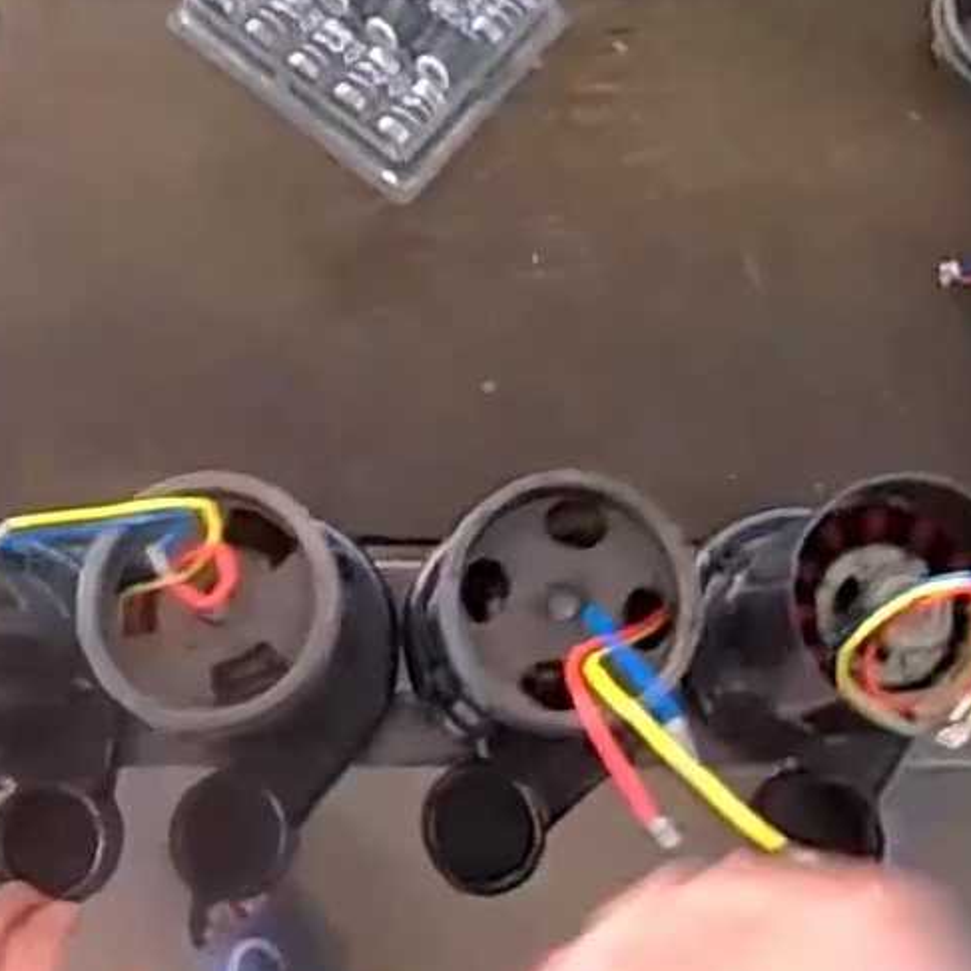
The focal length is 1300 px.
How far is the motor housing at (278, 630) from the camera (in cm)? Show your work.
Endpoints: (235, 472), (235, 903)
Real size ≈ 17.3 cm
Apparent size = 903 − 472 = 431 px
Distance from the camera = focal length × real size ÷ apparent size = 1300 × 17.3 ÷ 431 = 52.2 cm
